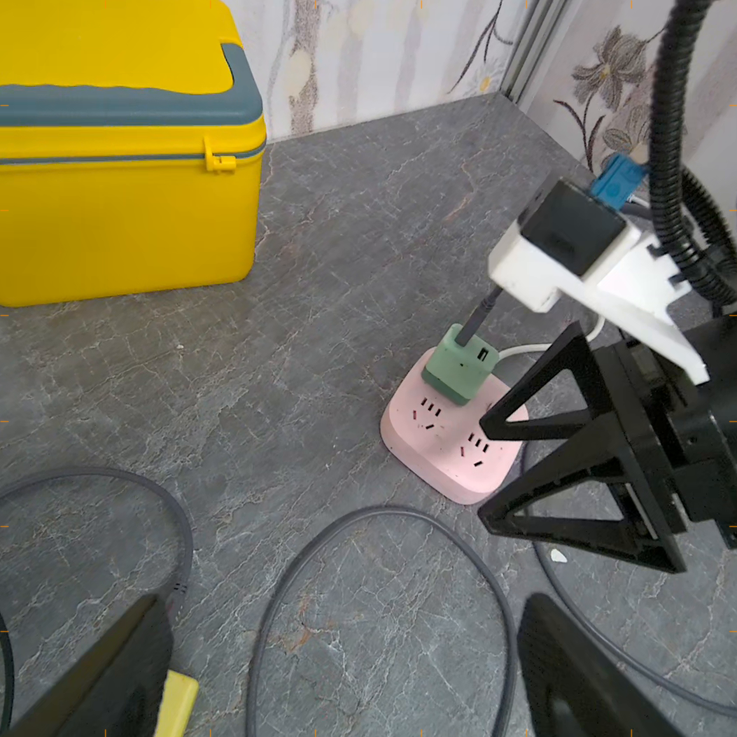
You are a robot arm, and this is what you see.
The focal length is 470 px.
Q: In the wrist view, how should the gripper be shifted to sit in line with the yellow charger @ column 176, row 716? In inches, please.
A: left: 3.2 inches; down: 6.6 inches
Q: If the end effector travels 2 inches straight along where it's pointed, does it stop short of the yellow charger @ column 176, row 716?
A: yes
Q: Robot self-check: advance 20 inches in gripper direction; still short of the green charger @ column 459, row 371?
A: no
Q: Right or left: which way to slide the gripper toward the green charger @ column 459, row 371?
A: right
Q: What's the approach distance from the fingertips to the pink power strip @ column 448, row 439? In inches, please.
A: about 8.6 inches
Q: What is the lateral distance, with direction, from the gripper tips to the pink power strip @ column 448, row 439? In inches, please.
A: right: 3.2 inches
